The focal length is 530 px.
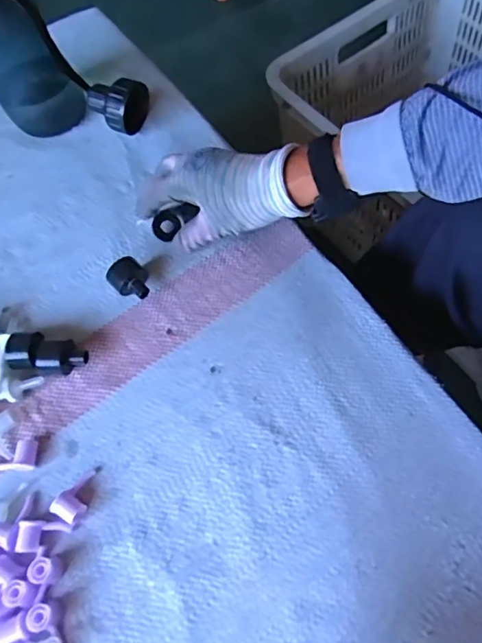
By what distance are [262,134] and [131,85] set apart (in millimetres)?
619

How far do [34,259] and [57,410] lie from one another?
6.24 inches

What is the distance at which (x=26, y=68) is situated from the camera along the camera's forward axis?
535 mm

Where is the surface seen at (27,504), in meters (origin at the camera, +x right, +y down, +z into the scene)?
(-0.158, 0.133, 0.439)

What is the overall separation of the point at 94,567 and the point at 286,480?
0.486 feet

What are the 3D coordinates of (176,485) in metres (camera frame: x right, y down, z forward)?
(-0.047, 0.121, 0.428)

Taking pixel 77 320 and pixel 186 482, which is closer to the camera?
pixel 186 482

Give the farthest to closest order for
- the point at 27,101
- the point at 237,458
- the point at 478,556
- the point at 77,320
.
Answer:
the point at 27,101 → the point at 77,320 → the point at 237,458 → the point at 478,556

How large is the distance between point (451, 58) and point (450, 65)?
0.013 metres

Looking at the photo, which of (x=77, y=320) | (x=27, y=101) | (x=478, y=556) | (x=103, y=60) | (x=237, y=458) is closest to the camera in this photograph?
(x=478, y=556)

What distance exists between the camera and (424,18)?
34.67 inches

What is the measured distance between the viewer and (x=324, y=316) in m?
0.461

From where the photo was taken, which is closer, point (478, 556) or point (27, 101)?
point (478, 556)

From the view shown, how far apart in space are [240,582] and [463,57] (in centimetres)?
95.5

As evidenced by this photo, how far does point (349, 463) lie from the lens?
0.411 m

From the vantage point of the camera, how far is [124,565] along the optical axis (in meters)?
0.414

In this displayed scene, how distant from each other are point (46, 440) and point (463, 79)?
0.420m

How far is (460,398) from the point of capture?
821mm

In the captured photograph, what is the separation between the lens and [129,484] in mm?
434

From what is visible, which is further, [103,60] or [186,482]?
[103,60]

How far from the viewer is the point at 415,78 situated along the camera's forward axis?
38.55 inches

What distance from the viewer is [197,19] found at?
1.405 metres

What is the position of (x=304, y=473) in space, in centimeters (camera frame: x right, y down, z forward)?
(4.9, 11.1, 41.4)
